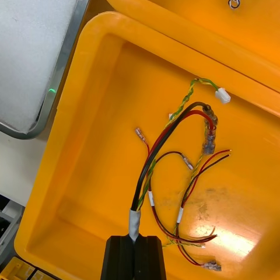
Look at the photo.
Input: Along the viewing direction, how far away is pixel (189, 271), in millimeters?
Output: 337 millimeters
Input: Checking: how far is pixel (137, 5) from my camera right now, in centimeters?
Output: 15.8 centimeters
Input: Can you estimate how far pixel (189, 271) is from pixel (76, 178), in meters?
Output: 0.210 meters
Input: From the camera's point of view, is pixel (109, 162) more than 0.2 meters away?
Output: yes
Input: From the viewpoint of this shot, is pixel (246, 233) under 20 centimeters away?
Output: no
